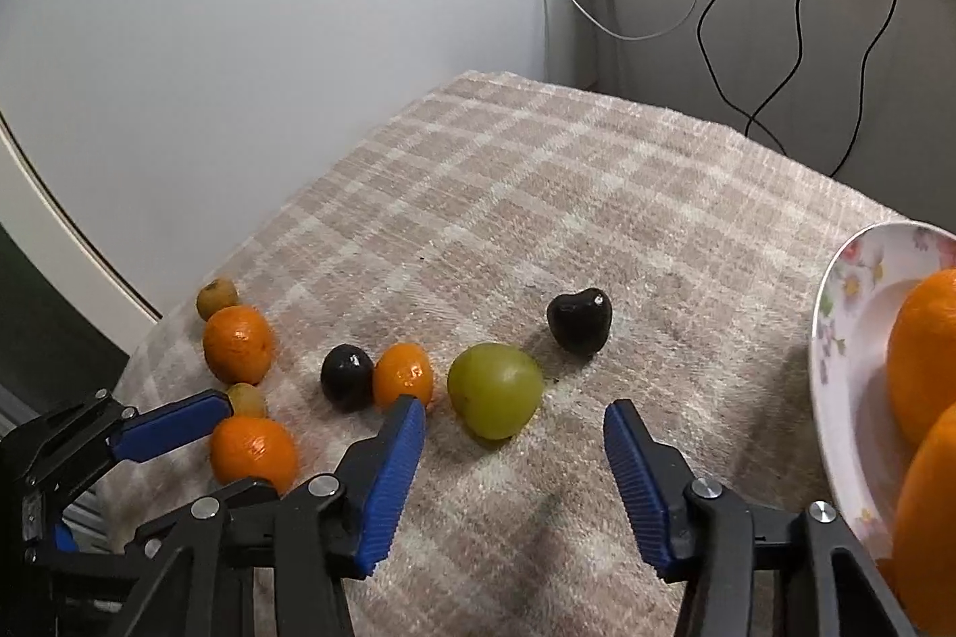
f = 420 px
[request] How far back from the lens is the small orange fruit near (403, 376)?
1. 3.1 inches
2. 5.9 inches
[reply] 2. 5.9 inches
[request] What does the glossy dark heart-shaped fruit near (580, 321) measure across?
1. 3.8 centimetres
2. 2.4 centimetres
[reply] 2. 2.4 centimetres
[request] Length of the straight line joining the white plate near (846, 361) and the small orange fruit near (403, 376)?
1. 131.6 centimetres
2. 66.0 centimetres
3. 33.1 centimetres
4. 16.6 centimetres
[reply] 4. 16.6 centimetres
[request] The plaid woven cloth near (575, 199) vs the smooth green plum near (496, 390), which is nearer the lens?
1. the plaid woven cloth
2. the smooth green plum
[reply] 2. the smooth green plum
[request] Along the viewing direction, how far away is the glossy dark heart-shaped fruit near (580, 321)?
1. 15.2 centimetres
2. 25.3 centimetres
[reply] 1. 15.2 centimetres
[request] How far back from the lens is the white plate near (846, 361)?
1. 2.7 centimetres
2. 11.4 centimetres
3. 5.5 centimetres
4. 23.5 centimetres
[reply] 2. 11.4 centimetres
